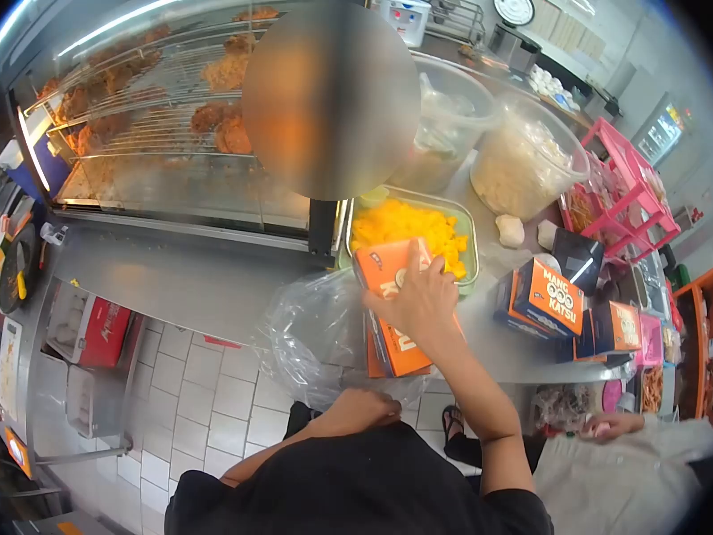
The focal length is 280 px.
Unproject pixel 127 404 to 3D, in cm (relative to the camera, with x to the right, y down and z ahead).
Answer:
(-111.2, 67.0, 86.3)

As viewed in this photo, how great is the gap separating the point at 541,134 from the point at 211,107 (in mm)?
795

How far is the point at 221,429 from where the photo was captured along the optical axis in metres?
1.003

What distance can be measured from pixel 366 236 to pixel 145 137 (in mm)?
616

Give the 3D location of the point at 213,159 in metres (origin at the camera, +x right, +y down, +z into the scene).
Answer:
(-0.293, -0.228, 0.485)

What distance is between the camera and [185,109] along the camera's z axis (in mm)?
536

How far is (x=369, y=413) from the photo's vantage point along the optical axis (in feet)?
1.033

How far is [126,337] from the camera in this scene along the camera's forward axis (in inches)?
36.39

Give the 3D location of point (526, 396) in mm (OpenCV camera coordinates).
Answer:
(878, 642, 1086)

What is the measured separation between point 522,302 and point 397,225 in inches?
12.16

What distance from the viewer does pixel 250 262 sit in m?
0.604

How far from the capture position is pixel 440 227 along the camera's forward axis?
58.3 centimetres

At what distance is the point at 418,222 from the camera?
57.2cm

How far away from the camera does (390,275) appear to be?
0.368 m

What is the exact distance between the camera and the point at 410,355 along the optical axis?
1.093 feet
